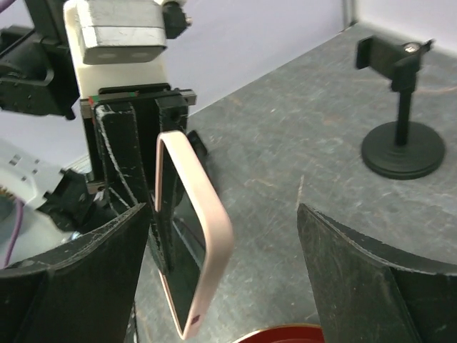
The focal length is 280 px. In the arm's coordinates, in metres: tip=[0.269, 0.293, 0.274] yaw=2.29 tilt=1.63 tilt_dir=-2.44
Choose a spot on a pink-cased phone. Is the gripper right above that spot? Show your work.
Pink-cased phone: at (213, 217)
Where the gripper would land: (223, 211)
Offset right in the picture ≈ 0.006 m (as if seen from straight overhead; perspective puts the point's pixel left of the landing spot)
Offset up in the picture ≈ -0.024 m
Picture right, in the arm's axes = (cos(yaw), sin(yaw)) = (cos(2.29), sin(2.29)) = (-0.659, 0.752)
Picture up, in the arm's axes = (-sin(yaw), cos(yaw)) = (-0.752, -0.659)
Move = offset right × picture right + offset up × picture up = 0.006 × (-0.659, 0.752) + (-0.024) × (-0.752, -0.659) = (0.014, 0.020) m
New position = tip + move = (0.269, 0.293) + (0.014, 0.020) = (0.283, 0.313) m
Length of the move = √(0.014² + 0.020²) = 0.024 m
Lined up (within 0.02 m)? 0.024 ≥ 0.02, so no
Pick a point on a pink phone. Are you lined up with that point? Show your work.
Pink phone: at (203, 243)
Where the gripper would land: (223, 211)
Offset right in the picture ≈ -0.002 m
Offset up in the picture ≈ -0.029 m
Picture right, in the arm's axes = (cos(yaw), sin(yaw)) = (cos(2.29), sin(2.29)) = (-0.659, 0.752)
Picture up, in the arm's axes = (-sin(yaw), cos(yaw)) = (-0.752, -0.659)
Move = offset right × picture right + offset up × picture up = -0.002 × (-0.659, 0.752) + (-0.029) × (-0.752, -0.659) = (0.023, 0.018) m
New position = tip + move = (0.269, 0.293) + (0.023, 0.018) = (0.292, 0.311) m
Length of the move = √(0.023² + 0.018²) = 0.029 m
Lined up (within 0.02 m)? 0.029 ≥ 0.02, so no
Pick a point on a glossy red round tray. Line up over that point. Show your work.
Glossy red round tray: at (288, 334)
Where the gripper would land: (223, 211)
Offset right in the picture ≈ -0.008 m (as if seen from straight overhead; perspective puts the point's pixel right of the landing spot)
Offset up in the picture ≈ -0.003 m
Picture right, in the arm's axes = (cos(yaw), sin(yaw)) = (cos(2.29), sin(2.29)) = (-0.659, 0.752)
Picture up, in the arm's axes = (-sin(yaw), cos(yaw)) = (-0.752, -0.659)
Move = offset right × picture right + offset up × picture up = -0.008 × (-0.659, 0.752) + (-0.003) × (-0.752, -0.659) = (0.008, -0.004) m
New position = tip + move = (0.269, 0.293) + (0.008, -0.004) = (0.277, 0.289) m
Length of the move = √(0.008² + (-0.004)²) = 0.009 m
Lined up already (within 0.02 m)? 0.009 < 0.02, so yes
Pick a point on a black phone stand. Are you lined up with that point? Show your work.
Black phone stand: at (402, 149)
Where the gripper would land: (223, 211)
Offset right in the picture ≈ 0.201 m
Offset up in the picture ≈ 0.220 m
Picture right, in the arm's axes = (cos(yaw), sin(yaw)) = (cos(2.29), sin(2.29)) = (-0.659, 0.752)
Picture up, in the arm's axes = (-sin(yaw), cos(yaw)) = (-0.752, -0.659)
Move = offset right × picture right + offset up × picture up = 0.201 × (-0.659, 0.752) + 0.220 × (-0.752, -0.659) = (-0.298, 0.006) m
New position = tip + move = (0.269, 0.293) + (-0.298, 0.006) = (-0.029, 0.299) m
Length of the move = √((-0.298)² + 0.006²) = 0.298 m
Lined up (within 0.02 m)? 0.298 ≥ 0.02, so no
